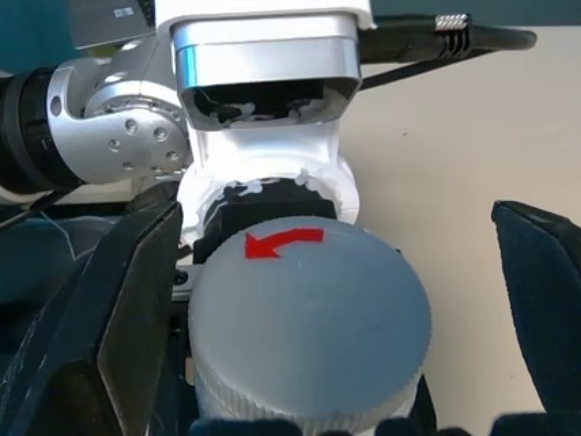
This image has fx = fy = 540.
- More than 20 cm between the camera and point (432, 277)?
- Yes
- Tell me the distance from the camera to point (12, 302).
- It's 132.0 cm away.
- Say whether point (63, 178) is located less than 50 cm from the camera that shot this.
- Yes
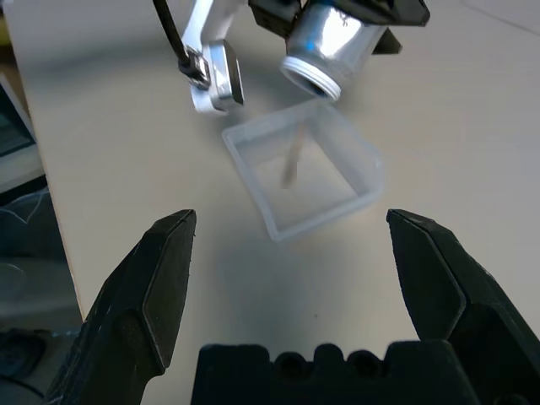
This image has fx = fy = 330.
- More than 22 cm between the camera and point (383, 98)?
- Yes
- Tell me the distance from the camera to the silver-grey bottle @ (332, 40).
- It's 22.5 cm away.
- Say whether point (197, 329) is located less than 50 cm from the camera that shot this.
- Yes
